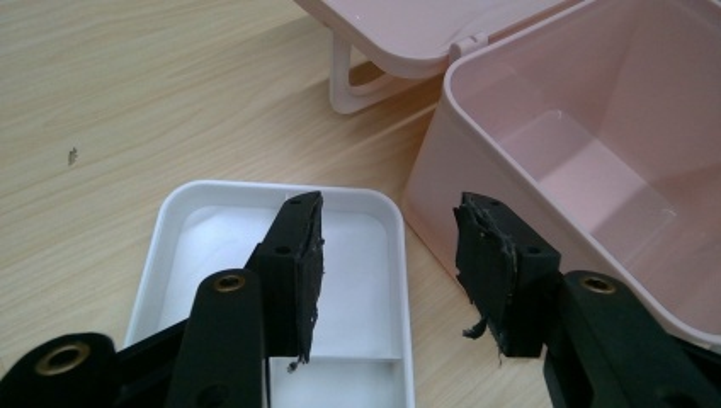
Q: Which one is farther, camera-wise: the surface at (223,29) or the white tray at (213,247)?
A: The surface at (223,29)
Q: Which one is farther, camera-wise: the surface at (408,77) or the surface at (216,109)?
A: The surface at (216,109)
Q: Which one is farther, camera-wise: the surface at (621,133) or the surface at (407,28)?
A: The surface at (621,133)
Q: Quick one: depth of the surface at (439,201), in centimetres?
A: 22.3 cm
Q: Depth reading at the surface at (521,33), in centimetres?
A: 20.1 cm
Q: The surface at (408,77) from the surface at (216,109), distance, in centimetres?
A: 17.6 cm
